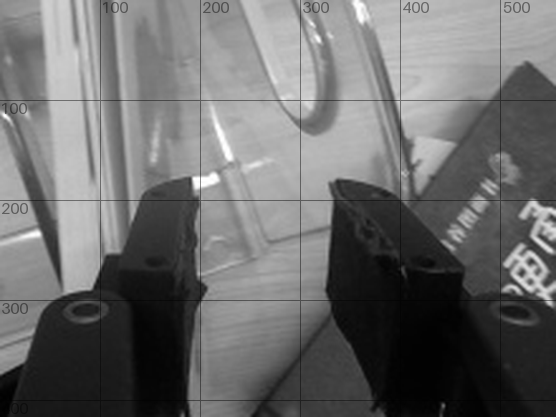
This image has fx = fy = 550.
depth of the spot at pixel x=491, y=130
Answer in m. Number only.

0.272

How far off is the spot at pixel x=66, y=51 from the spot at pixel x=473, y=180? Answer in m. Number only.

0.201

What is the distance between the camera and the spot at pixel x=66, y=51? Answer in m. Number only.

0.122

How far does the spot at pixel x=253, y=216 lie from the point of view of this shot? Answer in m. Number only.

0.264

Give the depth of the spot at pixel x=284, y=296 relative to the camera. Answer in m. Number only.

0.263

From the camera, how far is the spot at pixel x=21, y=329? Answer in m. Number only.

0.228

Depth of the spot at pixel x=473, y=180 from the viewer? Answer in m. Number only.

0.266

